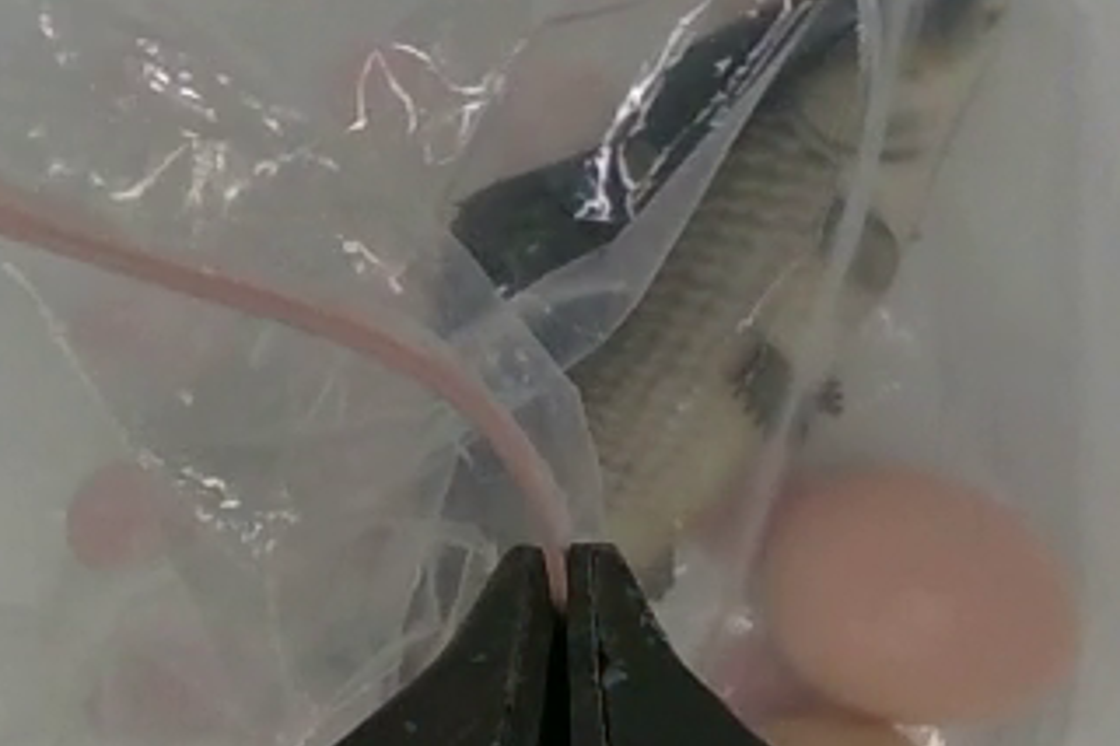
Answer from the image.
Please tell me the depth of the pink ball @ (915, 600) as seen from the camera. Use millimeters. ~274 mm.
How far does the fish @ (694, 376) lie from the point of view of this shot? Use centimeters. ~28.2 cm.
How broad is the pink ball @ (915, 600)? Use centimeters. ~6.1 cm.
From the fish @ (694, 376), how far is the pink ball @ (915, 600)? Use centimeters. ~6.3 cm.
